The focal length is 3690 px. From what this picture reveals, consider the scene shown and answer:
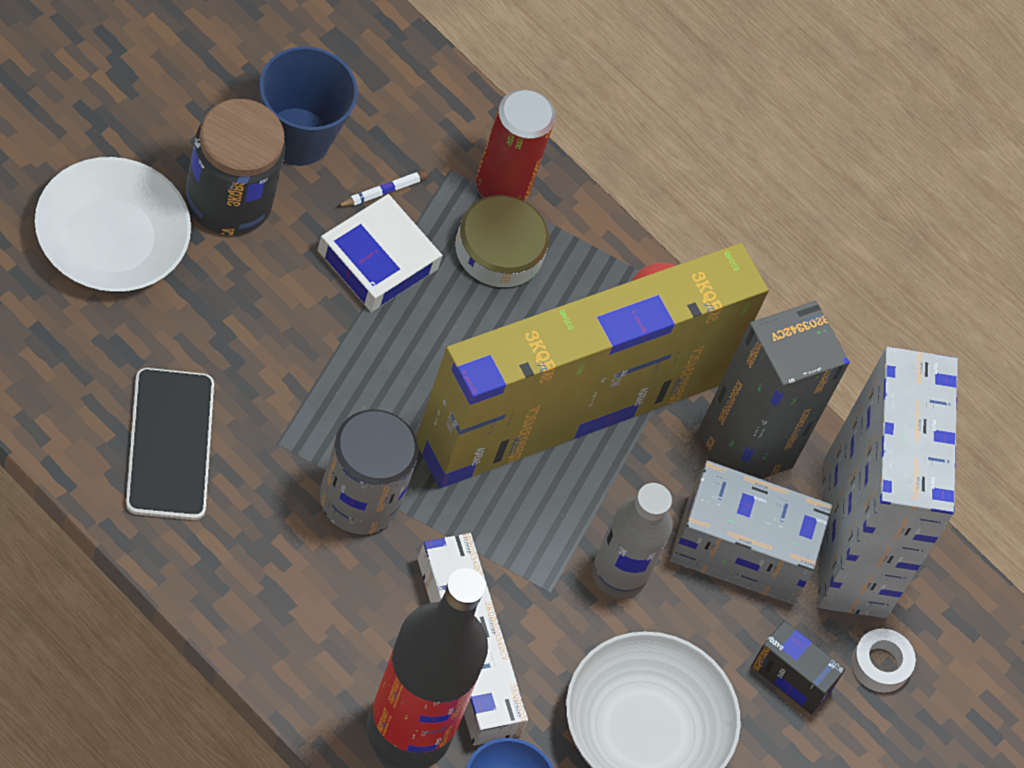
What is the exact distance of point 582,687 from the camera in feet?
10.70

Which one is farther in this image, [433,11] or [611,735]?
[433,11]

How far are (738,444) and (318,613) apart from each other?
414 mm

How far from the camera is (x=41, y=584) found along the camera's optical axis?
396.0 cm

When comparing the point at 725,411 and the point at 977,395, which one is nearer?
the point at 725,411

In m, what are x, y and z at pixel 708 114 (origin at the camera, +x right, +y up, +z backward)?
(0.234, 0.322, -4.402)

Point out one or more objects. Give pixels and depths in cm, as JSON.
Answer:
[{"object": "jar", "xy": [235, 167], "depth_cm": 333.8}, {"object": "cup", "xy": [308, 100], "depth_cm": 350.5}]

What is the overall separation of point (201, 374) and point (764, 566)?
54.0cm

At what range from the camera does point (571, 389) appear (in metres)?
3.29

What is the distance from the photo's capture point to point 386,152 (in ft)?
11.53

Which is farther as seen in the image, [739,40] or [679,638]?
[739,40]

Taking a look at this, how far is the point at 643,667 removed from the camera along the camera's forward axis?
3292mm

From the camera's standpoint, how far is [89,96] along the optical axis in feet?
11.44

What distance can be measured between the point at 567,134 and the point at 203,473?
1.16 meters

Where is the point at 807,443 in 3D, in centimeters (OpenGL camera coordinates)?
(27.6, -5.6, -344.6)

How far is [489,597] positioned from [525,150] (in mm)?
431

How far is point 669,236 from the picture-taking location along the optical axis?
4.31 meters

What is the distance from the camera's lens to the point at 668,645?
3.29 metres
